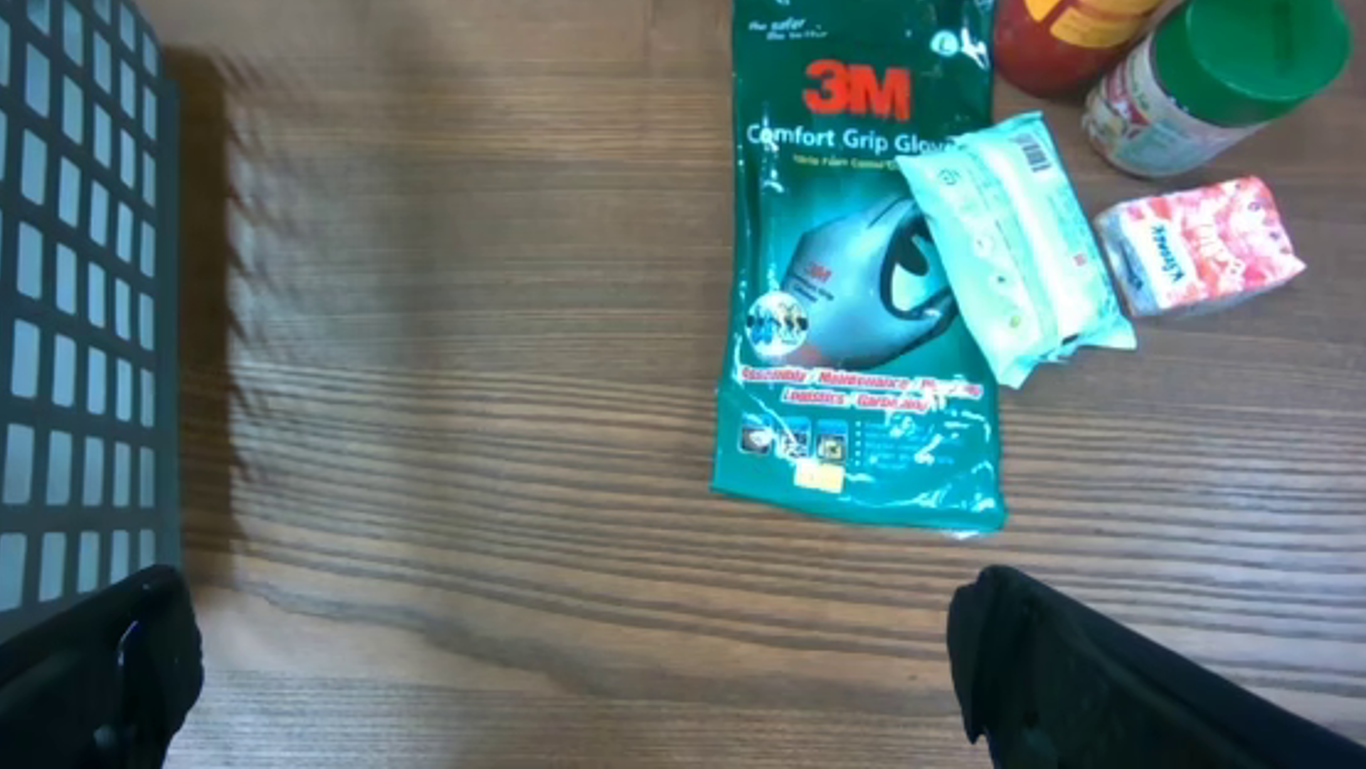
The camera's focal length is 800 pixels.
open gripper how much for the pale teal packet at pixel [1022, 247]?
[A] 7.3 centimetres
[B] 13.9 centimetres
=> [A] 7.3 centimetres
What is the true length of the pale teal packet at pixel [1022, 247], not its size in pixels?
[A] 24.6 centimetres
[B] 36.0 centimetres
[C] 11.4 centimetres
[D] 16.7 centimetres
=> [C] 11.4 centimetres
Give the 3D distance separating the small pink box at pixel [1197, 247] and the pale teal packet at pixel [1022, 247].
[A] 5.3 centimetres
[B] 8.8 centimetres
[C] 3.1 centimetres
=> [B] 8.8 centimetres
